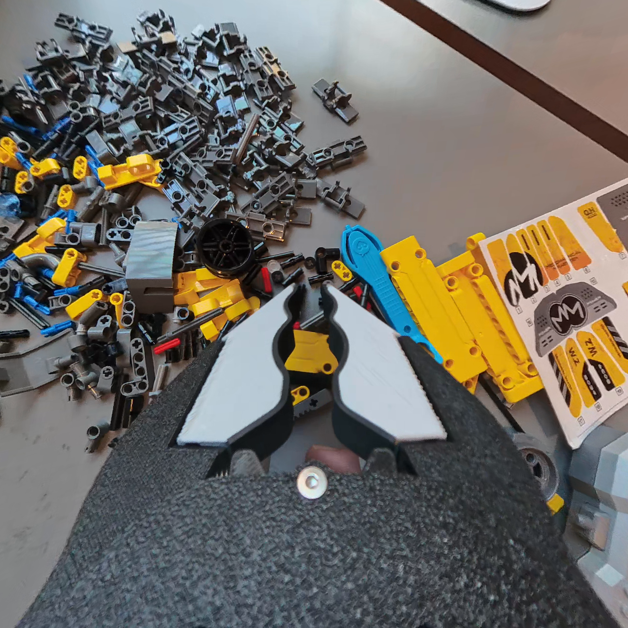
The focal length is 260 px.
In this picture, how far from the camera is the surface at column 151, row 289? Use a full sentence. The estimated depth of the surface at column 151, row 289 from the camera is 154 mm.
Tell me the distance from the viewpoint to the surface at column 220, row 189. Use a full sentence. In this image, the depth of the surface at column 220, row 189 is roughly 169 mm.
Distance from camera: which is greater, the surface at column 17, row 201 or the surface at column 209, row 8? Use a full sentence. Of the two, the surface at column 17, row 201 and the surface at column 209, row 8, the farther is the surface at column 209, row 8.
